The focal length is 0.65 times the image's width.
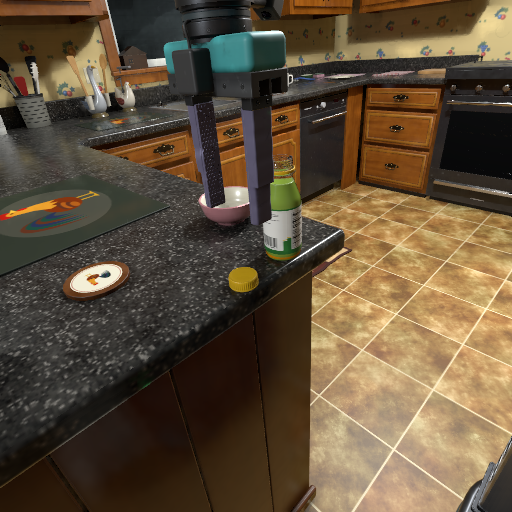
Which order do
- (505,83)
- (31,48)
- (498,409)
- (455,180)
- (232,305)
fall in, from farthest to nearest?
(455,180)
(505,83)
(31,48)
(498,409)
(232,305)

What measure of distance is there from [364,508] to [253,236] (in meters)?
0.95

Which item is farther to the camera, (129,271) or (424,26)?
(424,26)

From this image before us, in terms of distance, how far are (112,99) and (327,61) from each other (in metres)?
2.33

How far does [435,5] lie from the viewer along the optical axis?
9.029 feet

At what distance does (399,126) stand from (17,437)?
308.9 cm

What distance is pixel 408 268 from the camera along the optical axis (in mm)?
2034

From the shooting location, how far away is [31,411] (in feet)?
1.05

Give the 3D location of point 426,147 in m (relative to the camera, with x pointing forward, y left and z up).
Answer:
(2.700, -1.352, 0.860)

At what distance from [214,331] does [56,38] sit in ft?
7.26

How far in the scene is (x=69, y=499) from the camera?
1.319 feet

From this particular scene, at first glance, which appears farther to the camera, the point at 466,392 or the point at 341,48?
the point at 341,48

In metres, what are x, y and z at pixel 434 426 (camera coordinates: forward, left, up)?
(1.204, -0.631, -0.603)

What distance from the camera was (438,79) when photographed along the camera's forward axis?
2.45 m

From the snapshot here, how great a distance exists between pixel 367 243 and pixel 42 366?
219.8 cm

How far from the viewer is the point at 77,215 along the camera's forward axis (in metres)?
0.71

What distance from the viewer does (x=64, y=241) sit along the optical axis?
61.2 centimetres

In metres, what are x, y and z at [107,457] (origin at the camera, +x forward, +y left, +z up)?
(0.422, 0.184, -0.250)

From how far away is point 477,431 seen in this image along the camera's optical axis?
1.18 m

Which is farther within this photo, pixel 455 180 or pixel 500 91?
pixel 455 180

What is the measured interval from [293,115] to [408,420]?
1965 millimetres

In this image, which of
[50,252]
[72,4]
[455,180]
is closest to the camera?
[50,252]

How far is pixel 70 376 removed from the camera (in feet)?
1.15
